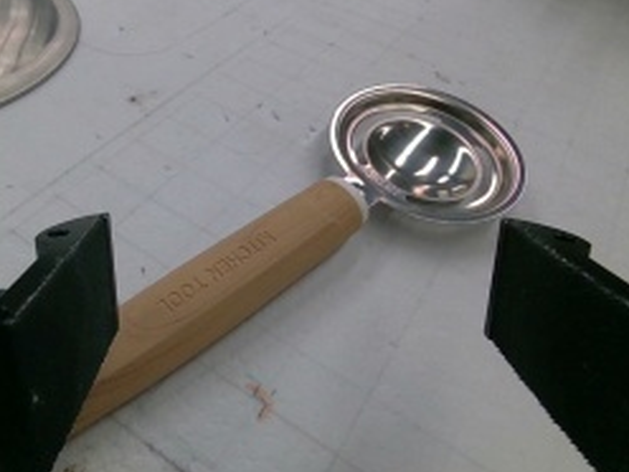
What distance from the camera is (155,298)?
0.461 ft

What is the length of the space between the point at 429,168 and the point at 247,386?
0.370ft

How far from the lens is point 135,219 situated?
0.581ft

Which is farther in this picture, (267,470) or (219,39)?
(219,39)

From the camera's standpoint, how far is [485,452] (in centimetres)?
14.7

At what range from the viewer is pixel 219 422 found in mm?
136

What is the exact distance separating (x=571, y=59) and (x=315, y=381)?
25.3 cm

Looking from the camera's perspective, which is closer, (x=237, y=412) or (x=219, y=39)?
(x=237, y=412)

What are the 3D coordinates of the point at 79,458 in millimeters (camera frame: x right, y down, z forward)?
(-54, 51, 122)

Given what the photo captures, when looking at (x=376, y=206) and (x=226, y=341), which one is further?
(x=376, y=206)

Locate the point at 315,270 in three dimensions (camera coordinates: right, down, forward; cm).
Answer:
(0.0, 1.1, 17.8)

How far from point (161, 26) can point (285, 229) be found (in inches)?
6.36

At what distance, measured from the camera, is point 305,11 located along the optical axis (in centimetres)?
30.2

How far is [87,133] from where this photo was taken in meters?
0.202

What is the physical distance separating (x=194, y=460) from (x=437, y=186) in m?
0.129

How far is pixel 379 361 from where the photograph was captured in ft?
0.521

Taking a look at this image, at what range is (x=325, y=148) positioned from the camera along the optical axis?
22.3 cm
